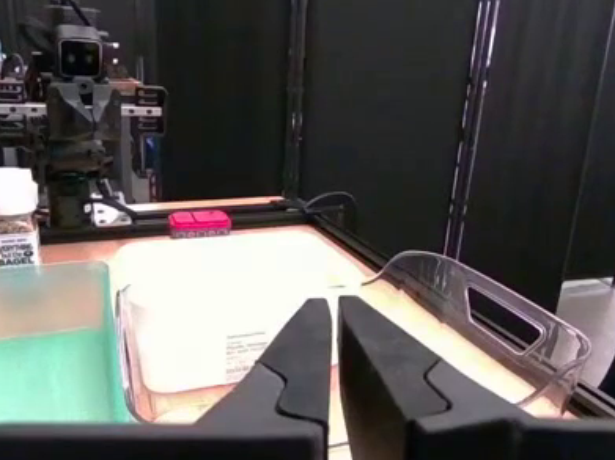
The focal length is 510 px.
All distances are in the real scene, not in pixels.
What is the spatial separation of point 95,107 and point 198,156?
3.157 feet

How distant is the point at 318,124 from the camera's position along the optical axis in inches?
57.52

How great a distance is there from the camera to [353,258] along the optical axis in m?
0.702

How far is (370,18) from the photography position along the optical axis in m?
1.399

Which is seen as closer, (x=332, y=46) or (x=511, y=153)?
(x=332, y=46)

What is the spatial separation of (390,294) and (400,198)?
104.7 centimetres

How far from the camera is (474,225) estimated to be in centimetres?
173.3

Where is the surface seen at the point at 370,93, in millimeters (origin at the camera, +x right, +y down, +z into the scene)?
(177, -392, 1468)

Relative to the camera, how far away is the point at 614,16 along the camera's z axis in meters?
1.664

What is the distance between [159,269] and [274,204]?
1.359 ft

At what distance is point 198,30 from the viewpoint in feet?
4.466

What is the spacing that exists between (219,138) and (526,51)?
3.157 feet

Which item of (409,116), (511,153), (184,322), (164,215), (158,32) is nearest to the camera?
(184,322)

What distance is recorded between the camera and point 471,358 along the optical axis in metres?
0.472

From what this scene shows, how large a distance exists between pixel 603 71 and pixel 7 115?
1847 millimetres

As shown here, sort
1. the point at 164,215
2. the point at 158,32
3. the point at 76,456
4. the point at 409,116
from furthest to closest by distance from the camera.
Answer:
the point at 409,116 → the point at 158,32 → the point at 164,215 → the point at 76,456

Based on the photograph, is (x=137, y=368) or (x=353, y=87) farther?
(x=353, y=87)

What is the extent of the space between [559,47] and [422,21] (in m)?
0.488

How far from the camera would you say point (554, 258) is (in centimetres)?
191.8

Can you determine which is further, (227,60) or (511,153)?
(511,153)

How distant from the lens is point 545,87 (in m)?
1.635

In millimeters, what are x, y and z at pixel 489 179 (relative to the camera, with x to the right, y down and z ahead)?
(590, -164, 1687)

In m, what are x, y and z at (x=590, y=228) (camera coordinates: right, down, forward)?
(1.469, -0.008, 2.719)
